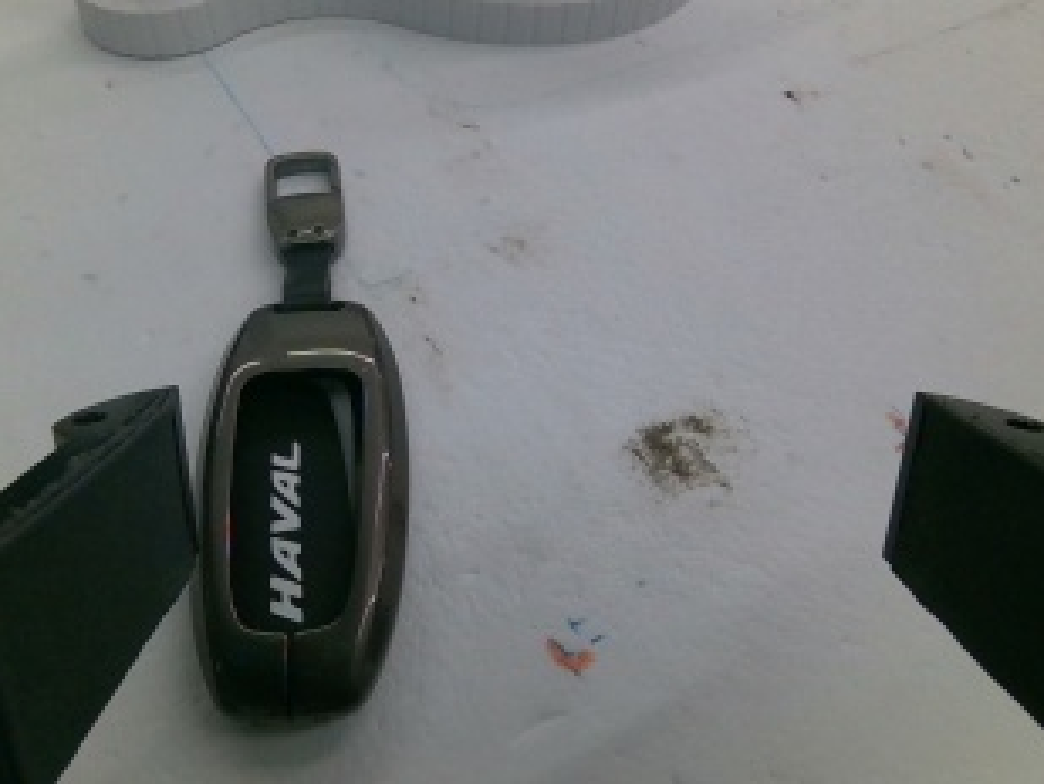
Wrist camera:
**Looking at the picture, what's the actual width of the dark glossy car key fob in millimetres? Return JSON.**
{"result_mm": 39}

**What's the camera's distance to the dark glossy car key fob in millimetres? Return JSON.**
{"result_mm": 151}

